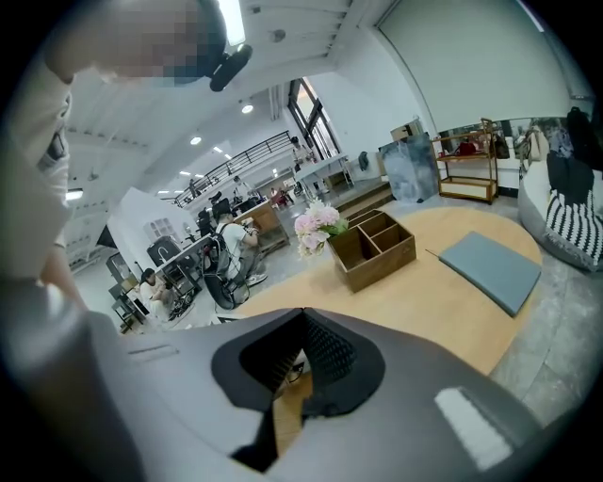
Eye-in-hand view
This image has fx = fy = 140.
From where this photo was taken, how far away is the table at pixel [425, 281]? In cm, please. 24.2 cm.
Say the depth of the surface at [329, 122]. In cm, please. 357.4 cm.
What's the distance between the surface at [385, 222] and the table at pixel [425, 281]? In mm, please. 191 mm.
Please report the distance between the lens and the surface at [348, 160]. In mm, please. 3073 mm.
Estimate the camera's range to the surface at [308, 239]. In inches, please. 13.8 in.
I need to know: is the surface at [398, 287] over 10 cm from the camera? Yes.
